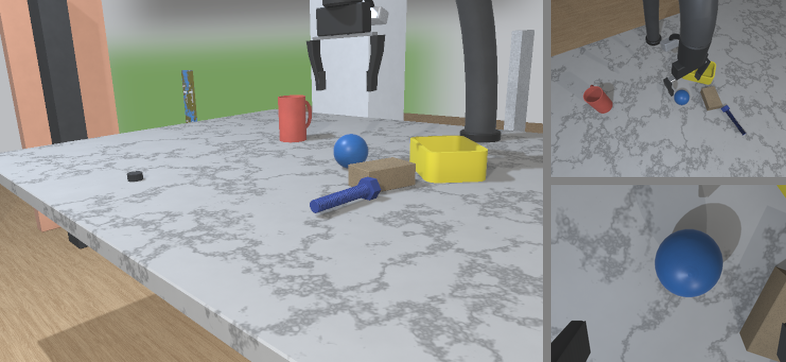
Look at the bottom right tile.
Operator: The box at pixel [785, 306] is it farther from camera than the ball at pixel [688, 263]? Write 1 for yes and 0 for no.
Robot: 1
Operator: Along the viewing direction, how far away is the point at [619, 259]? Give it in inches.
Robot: 11.0 inches
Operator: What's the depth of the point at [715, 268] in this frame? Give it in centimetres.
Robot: 21.8 centimetres
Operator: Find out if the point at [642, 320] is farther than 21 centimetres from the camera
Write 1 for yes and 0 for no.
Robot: 1
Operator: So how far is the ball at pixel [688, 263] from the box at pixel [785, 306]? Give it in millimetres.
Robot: 119 millimetres
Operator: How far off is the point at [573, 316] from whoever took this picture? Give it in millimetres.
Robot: 308 millimetres
